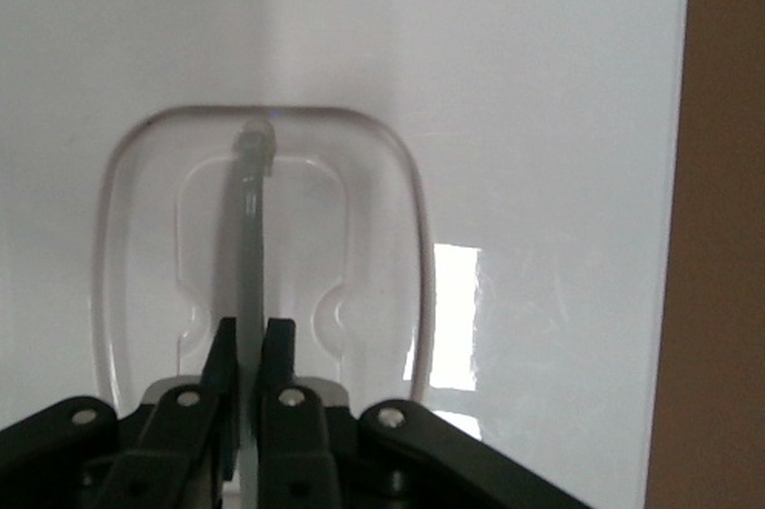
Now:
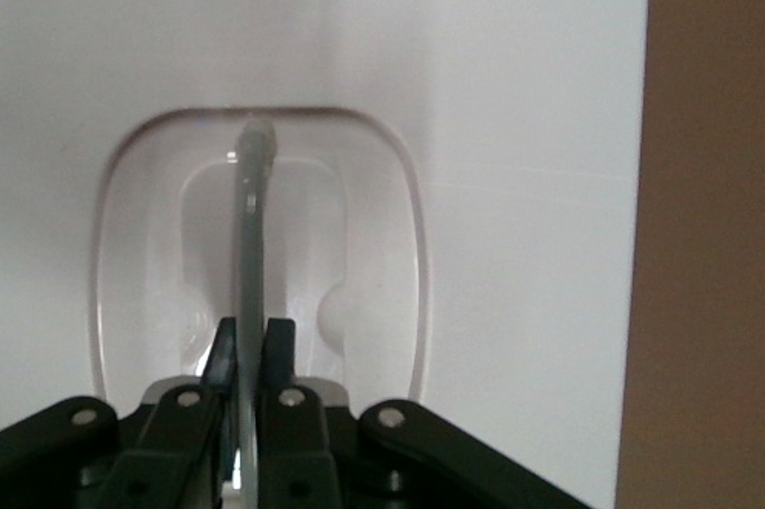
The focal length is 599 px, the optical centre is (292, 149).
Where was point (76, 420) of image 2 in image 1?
on the gripper
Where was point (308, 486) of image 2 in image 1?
on the gripper
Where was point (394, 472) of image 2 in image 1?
on the gripper
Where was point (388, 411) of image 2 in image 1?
on the gripper
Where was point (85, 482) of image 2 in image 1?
on the gripper
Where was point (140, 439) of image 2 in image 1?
on the gripper
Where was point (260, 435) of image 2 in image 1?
on the gripper
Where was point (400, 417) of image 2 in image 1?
on the gripper
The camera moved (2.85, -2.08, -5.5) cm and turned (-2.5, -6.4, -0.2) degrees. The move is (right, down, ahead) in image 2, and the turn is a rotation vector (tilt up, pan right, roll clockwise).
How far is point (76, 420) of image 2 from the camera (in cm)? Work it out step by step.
Same point in image 1: it moves with the camera, so can't triangulate
Depth by eye ~ 11.0 cm
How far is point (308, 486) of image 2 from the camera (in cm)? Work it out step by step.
Same point in image 1: it moves with the camera, so can't triangulate
Depth by eye ~ 8.7 cm
